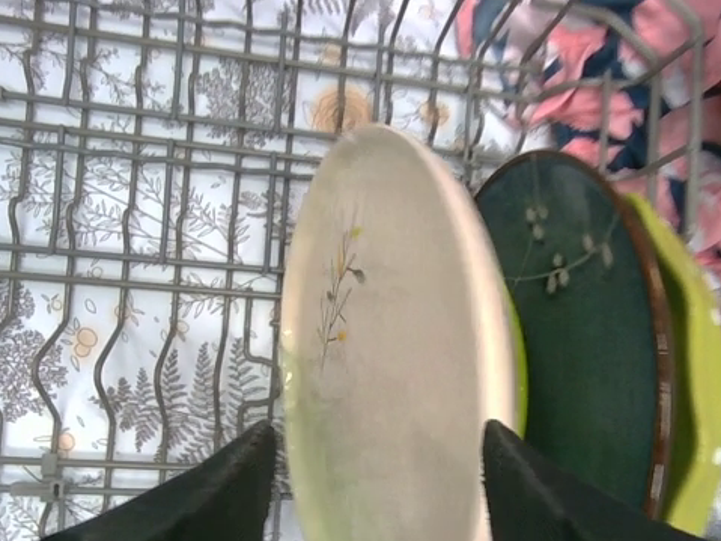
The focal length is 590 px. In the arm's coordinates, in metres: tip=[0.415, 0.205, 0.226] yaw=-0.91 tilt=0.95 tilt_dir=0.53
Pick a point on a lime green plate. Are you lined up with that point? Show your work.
Lime green plate: at (705, 398)
Going straight down, the gripper lands at: (321, 411)
Offset right in the image ≈ 0.108 m
Offset up in the image ≈ 0.009 m
Image right, in the arm's axes = (cos(yaw), sin(yaw)) = (cos(-0.91), sin(-0.91)) = (0.614, -0.790)
Image up, in the arm's axes = (-sin(yaw), cos(yaw)) = (0.790, 0.614)
Move = offset right * image right + offset up * image up = 0.108 * (0.614, -0.790) + 0.009 * (0.790, 0.614) = (0.073, -0.080) m
Target = tip + move = (0.415, 0.205) + (0.073, -0.080) = (0.488, 0.125) m
Length of the move = sqrt(0.073^2 + (-0.080)^2) = 0.108 m
Lined up (within 0.02 m)? 0.108 >= 0.02, so no
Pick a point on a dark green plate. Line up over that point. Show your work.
Dark green plate: at (574, 247)
Going straight down, the gripper lands at: (321, 411)
Offset right in the image ≈ 0.089 m
Offset up in the image ≈ 0.067 m
Image right, in the arm's axes = (cos(yaw), sin(yaw)) = (cos(-0.91), sin(-0.91)) = (0.614, -0.790)
Image up, in the arm's axes = (-sin(yaw), cos(yaw)) = (0.790, 0.614)
Move = offset right * image right + offset up * image up = 0.089 * (0.614, -0.790) + 0.067 * (0.790, 0.614) = (0.108, -0.029) m
Target = tip + move = (0.415, 0.205) + (0.108, -0.029) = (0.523, 0.176) m
Length of the move = sqrt(0.108^2 + (-0.029)^2) = 0.112 m
Lined up before the move (within 0.02 m)? 0.112 >= 0.02, so no
